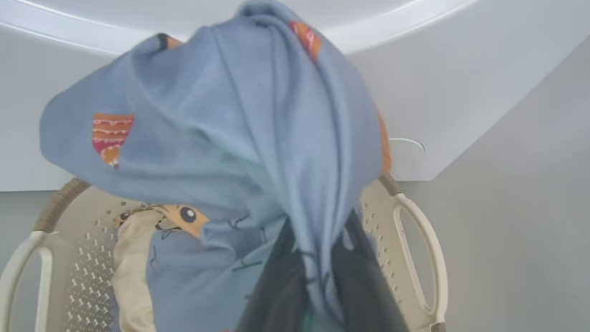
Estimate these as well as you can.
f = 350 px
Camera distance of the point at <530, 24>? Reply in plain English.
Somewhere near 0.235 m.
Could you check which is nearer to the camera, the point at <391, 218> or the point at <516, 172>? Reply in plain English.
the point at <391, 218>
Tell me how far it is between the point at <391, 218> and the point at <26, 145>. Reply in plain English.
It's about 0.321 m.
Find the depth of the point at <541, 328>. Reply in plain English.
That's 0.415 m.
Depth estimate for the point at <478, 185>, please. Reply in plain English.
Around 0.514 m.
